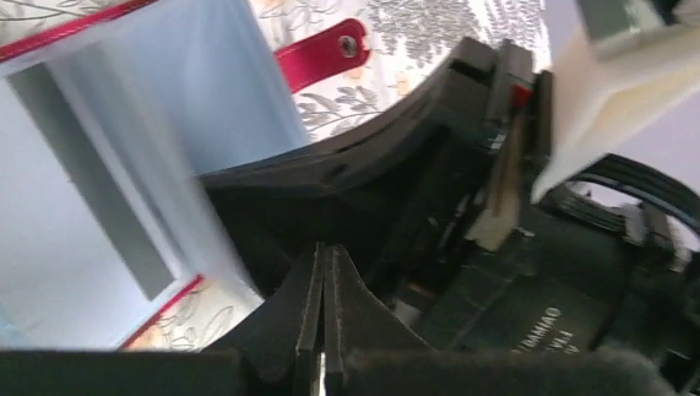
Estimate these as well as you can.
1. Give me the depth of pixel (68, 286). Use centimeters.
About 16.4 centimeters
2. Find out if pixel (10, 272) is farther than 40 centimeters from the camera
Nope
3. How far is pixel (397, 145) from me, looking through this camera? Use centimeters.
About 13.5 centimeters
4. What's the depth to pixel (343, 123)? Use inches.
About 11.1 inches
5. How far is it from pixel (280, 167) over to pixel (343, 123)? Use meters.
About 0.120 meters
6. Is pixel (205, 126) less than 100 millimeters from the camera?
Nope
